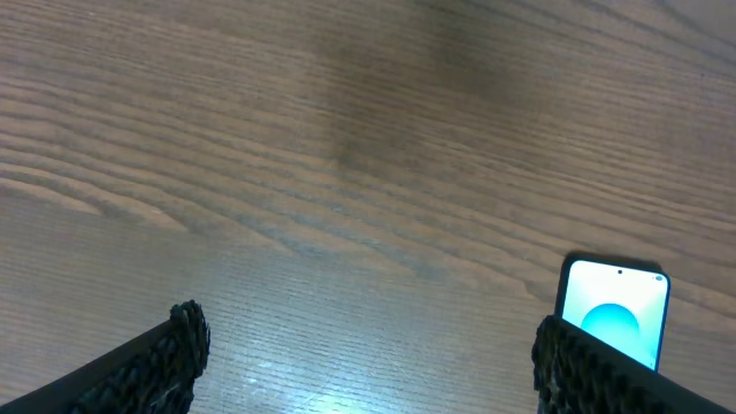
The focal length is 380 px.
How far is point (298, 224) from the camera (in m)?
0.264
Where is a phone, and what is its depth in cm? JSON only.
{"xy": [614, 288], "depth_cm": 26.3}
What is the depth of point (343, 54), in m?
0.269
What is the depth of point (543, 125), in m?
0.273
